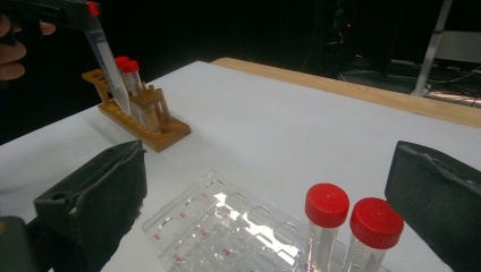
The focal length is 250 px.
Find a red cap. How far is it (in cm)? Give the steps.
Location: (326, 197)
Endpoints: (305, 205), (348, 205)
Apparent size = 348 - 305 = 43 px
Physical size ~ 2.0 cm
Distance from the camera = focal length * physical size / apparent size = 250 * 2.0 / 43 = 11.6 cm
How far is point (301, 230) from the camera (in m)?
0.174
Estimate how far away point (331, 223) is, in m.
0.118
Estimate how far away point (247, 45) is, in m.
1.792
